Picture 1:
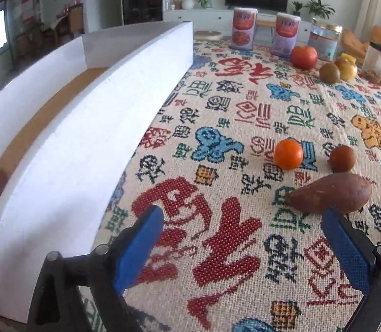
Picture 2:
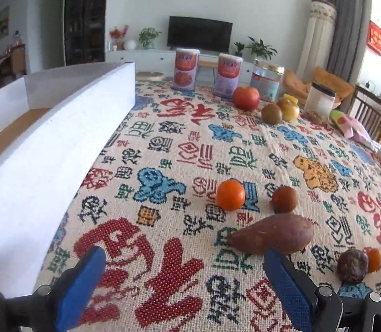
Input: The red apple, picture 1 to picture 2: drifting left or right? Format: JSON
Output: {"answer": "left"}
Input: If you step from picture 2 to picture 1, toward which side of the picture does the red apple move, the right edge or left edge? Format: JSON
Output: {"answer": "right edge"}
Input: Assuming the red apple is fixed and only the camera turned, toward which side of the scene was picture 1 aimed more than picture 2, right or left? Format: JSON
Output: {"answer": "left"}
